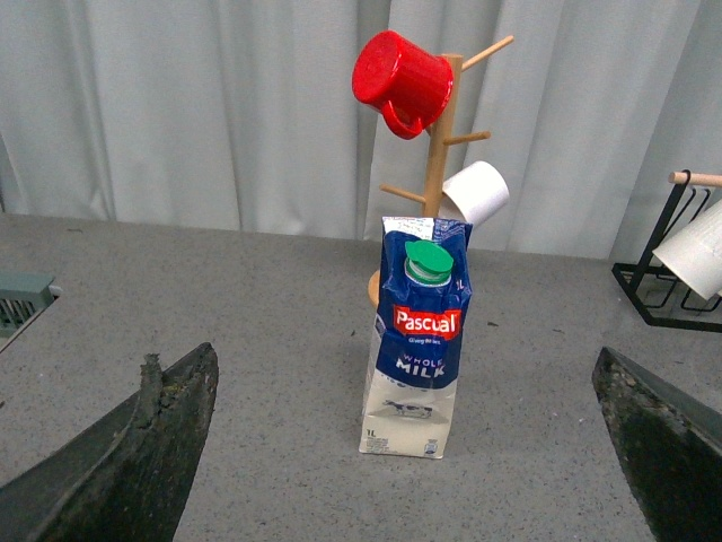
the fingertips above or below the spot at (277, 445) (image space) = above
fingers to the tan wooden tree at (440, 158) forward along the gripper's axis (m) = 0.404
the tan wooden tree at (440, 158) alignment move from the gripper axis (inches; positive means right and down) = (3.0, 2.5)
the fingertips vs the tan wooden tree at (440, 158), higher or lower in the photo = lower
